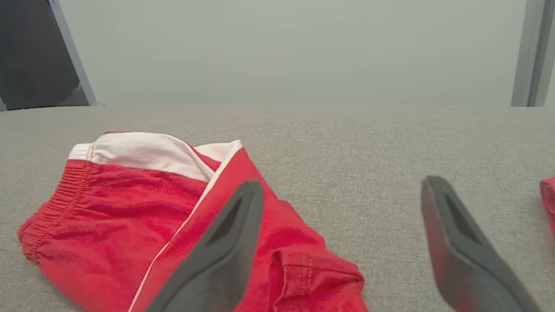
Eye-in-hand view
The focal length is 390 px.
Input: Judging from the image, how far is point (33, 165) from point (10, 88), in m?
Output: 1.410 metres
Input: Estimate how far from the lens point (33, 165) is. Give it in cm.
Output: 44.7 centimetres
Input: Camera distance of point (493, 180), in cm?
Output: 30.6 centimetres
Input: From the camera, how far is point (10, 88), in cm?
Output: 161.9 centimetres
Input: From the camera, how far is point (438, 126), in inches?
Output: 16.2 inches
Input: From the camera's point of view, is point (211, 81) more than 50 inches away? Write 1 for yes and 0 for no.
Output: 0
